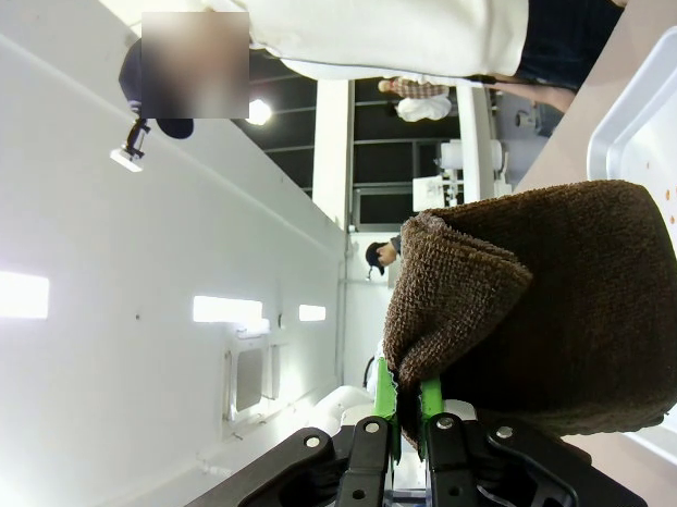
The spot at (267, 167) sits 3.8 meters from the camera.
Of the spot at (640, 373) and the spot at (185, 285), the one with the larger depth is the spot at (185, 285).
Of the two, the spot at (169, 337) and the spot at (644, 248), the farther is the spot at (169, 337).
